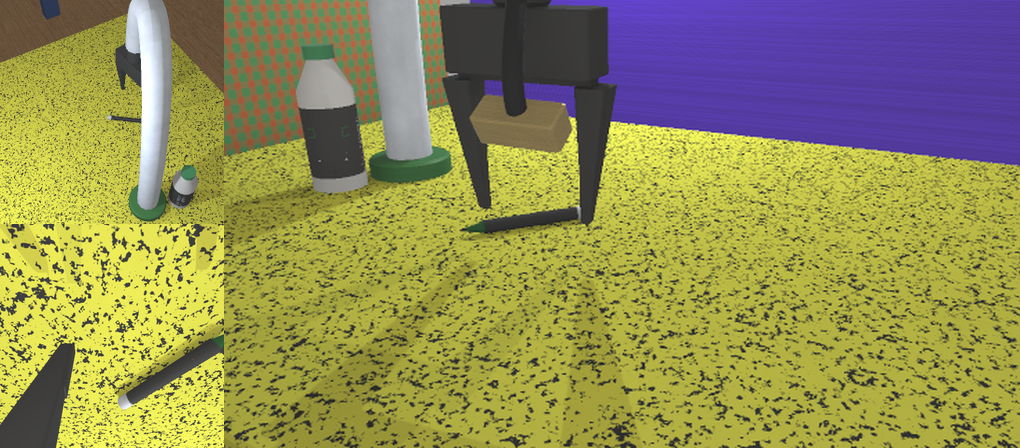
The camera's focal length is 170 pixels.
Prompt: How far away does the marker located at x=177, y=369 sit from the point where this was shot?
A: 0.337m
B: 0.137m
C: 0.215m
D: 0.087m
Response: B

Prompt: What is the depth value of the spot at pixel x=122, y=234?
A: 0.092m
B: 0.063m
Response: A

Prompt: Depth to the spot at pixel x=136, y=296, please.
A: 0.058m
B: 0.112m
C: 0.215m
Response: B

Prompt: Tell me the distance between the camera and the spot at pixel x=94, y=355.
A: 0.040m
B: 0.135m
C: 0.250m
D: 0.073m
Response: B

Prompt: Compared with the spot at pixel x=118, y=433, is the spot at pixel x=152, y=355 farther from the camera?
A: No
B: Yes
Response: A

